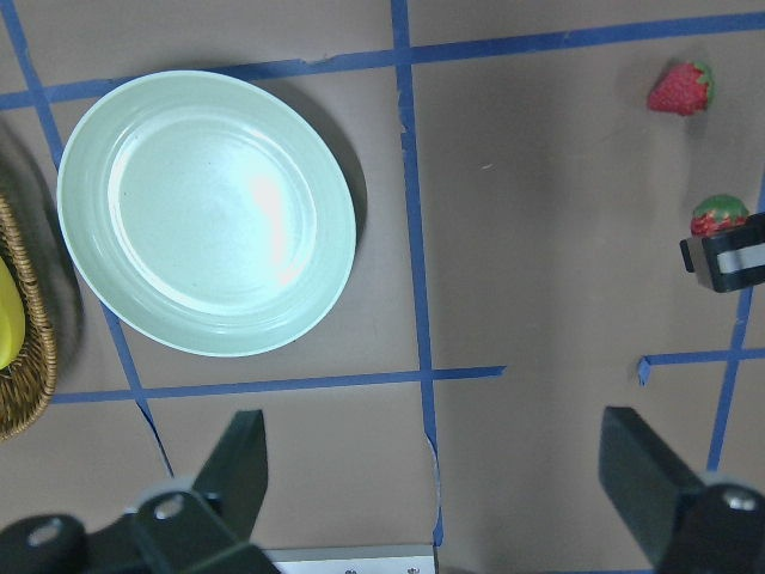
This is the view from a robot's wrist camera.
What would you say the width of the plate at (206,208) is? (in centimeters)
about 19.5 cm
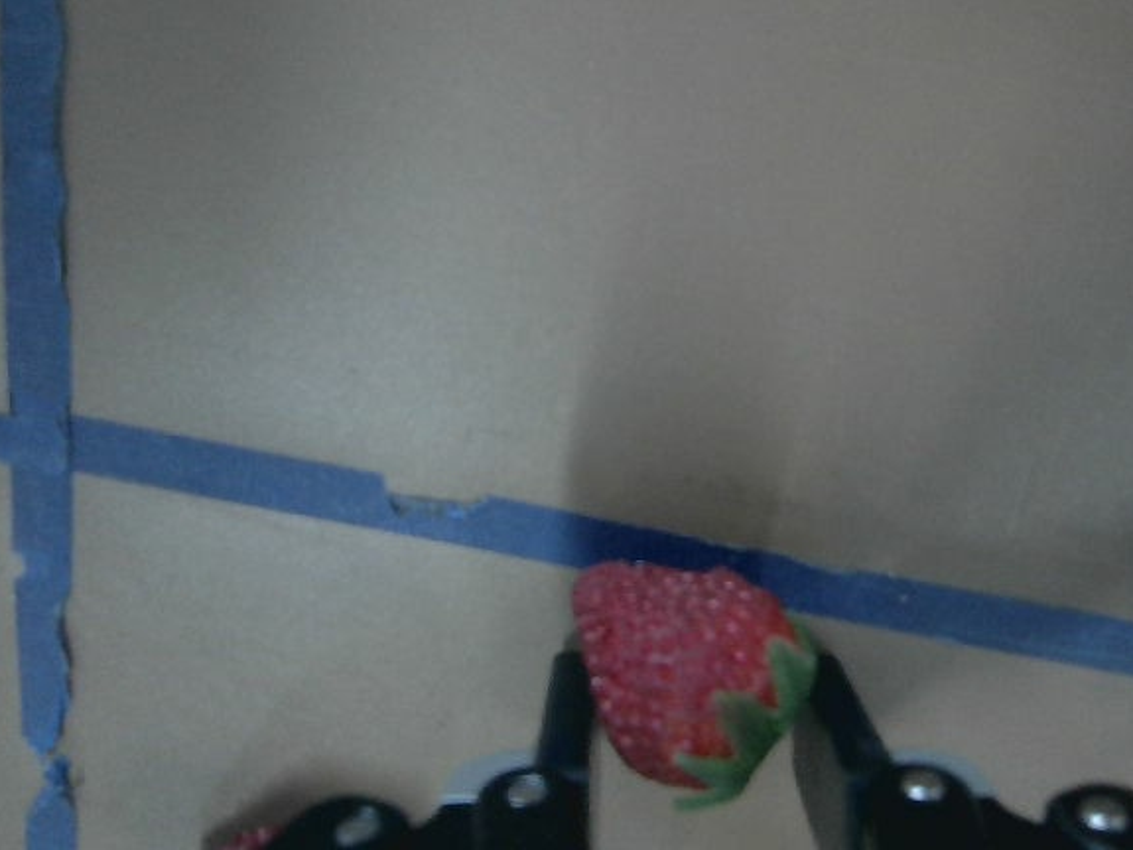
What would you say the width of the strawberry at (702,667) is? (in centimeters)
about 3.7 cm
